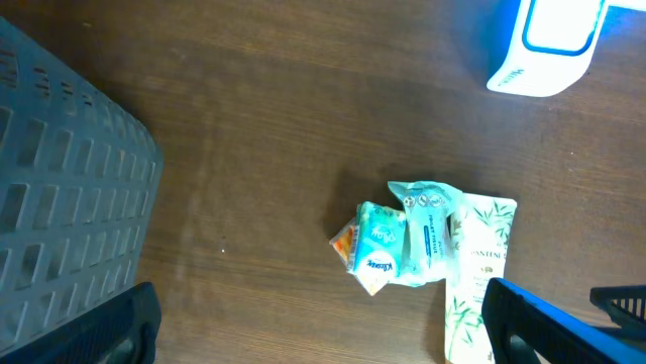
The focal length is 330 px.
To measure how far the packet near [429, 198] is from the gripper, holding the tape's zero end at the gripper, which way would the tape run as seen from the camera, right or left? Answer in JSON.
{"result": "right"}

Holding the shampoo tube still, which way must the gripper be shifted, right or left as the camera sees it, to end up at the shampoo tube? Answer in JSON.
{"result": "right"}

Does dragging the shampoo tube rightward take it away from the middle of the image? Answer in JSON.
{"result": "yes"}

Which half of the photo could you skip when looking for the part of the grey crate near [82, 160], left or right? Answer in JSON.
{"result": "right"}

